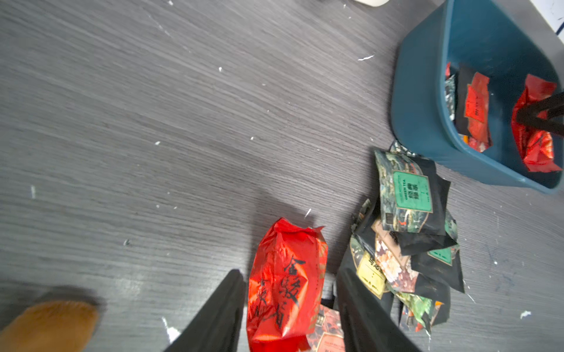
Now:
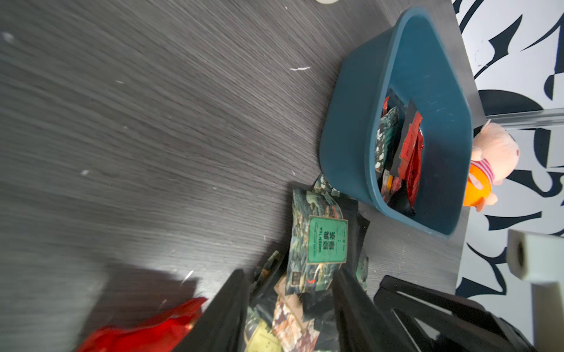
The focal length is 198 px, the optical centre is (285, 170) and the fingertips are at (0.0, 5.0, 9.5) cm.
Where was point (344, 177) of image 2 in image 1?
[419, 132]
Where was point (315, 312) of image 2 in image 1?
[411, 250]
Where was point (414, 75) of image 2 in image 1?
[472, 41]
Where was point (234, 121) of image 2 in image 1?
[325, 101]
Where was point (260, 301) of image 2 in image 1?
[362, 235]
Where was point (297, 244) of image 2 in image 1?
[385, 191]
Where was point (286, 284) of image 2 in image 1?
[382, 223]
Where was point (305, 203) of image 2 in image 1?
[386, 160]
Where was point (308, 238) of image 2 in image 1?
[394, 188]
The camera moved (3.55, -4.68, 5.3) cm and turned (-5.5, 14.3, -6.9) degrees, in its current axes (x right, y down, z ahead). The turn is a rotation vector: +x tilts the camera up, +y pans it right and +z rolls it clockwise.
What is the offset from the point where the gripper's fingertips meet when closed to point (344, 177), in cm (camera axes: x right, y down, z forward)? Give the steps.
In image 1: (419, 132)
Lens distortion: small, but non-square pixels can throw off triangulation
Depth by eye ≈ 16.2 cm
Right of the camera = (x − centre x) × depth ÷ focal length = (344 − 285) × 16.2 ÷ 198 = 4.8 cm
Down from the camera = (y − centre y) × depth ÷ focal length = (177 − 170) × 16.2 ÷ 198 = 0.6 cm
Offset = (right, down, depth) − fingertips = (4.8, 0.6, 16.2) − (0.0, 5.0, 9.5) = (4.8, -4.4, 6.7) cm
If I closed now, would that point be between the fingertips? no
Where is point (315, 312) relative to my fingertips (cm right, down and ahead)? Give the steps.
In image 1: (411, 250)
Lens distortion: small
Corrected for the turn = (411, 250) rotated by (5.5, -14.3, 6.9) degrees = (340, 231)
Shift in y = 231 − 312 = -81 px
Pixels from centre = 231 − 170 = 61 px
Depth = (focal length × move down − pixels from centre × move ahead) ÷ shift = (198 × (-4.68) − 61 × 5.3) ÷ (-81) = (-926.64 − 323.3) ÷ (-81) = -1249.94 ÷ (-81) = 15.4 cm
Right of the camera ≈ 2.3 cm
Down from the camera ≈ 10.4 cm
Offset = (right, down, depth) − fingertips = (2.3, 10.4, 15.4) − (0.0, 5.0, 9.5) = (2.3, 5.4, 5.9) cm
If I closed now, would that point be between the fingertips? no
